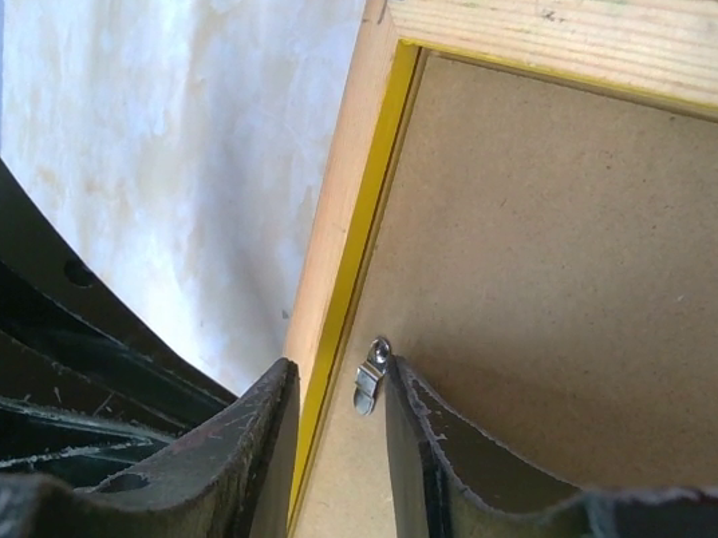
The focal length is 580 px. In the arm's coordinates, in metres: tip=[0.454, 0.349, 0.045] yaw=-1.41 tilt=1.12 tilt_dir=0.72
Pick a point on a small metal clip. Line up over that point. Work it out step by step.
Small metal clip: at (371, 371)
Going straight down, the gripper lands at: (374, 365)
Error right in the picture: about -0.001 m
Error up in the picture: about -0.002 m
Picture right, in the arm's axes = (cos(yaw), sin(yaw)) = (cos(-1.41), sin(-1.41)) = (0.160, -0.987)
Picture up, in the arm's axes = (-sin(yaw), cos(yaw)) = (0.987, 0.160)
Move = error right * picture right + error up * picture up = -0.001 * (0.160, -0.987) + (-0.002) * (0.987, 0.160) = (-0.002, 0.001) m
Target = tip + move = (0.454, 0.349) + (-0.002, 0.001) = (0.452, 0.350) m
Distance to move = sqrt((-0.002)^2 + 0.001^2) = 0.002 m
Already lined up (within 0.02 m)? 0.002 < 0.02, so yes
